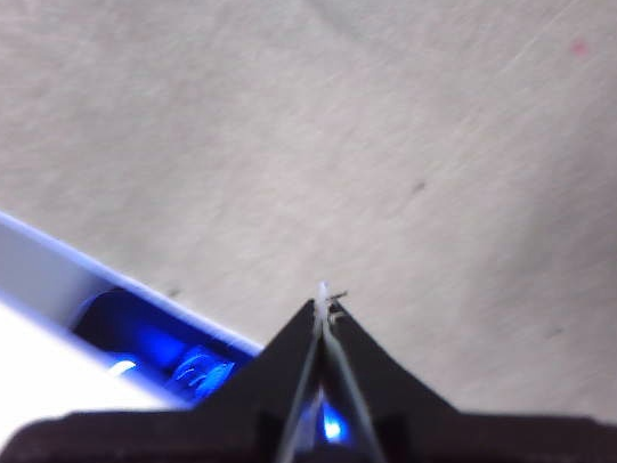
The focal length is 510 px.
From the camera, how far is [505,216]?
30.6cm

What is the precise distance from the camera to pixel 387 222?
0.31 metres

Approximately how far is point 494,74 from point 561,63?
0.04 m

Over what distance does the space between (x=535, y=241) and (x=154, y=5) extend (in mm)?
293

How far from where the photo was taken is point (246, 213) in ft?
1.06

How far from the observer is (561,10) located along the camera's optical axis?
320 millimetres

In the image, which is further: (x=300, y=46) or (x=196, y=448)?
(x=300, y=46)

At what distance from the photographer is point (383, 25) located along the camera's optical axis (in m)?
0.33

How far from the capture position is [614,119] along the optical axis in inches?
12.08

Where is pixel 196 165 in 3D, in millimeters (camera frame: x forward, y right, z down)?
(332, -72, -42)

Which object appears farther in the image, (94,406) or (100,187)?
(100,187)

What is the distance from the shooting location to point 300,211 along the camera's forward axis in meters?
0.32

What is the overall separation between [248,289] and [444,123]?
6.29 inches

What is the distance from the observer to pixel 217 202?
1.072ft

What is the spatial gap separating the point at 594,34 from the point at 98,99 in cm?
32.3

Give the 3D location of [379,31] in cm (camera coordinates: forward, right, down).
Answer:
(33.3, 4.6, -13.2)

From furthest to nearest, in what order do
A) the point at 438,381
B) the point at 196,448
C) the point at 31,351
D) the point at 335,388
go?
the point at 31,351, the point at 438,381, the point at 335,388, the point at 196,448

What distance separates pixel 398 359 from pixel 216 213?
0.14 meters

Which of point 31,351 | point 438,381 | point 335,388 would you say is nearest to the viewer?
point 335,388

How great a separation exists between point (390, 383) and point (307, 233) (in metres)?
0.24

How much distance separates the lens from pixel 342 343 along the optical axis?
9.5 centimetres

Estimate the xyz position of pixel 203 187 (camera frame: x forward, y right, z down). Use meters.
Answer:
(0.329, -0.067, -0.028)

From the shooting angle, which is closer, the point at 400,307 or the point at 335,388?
the point at 335,388
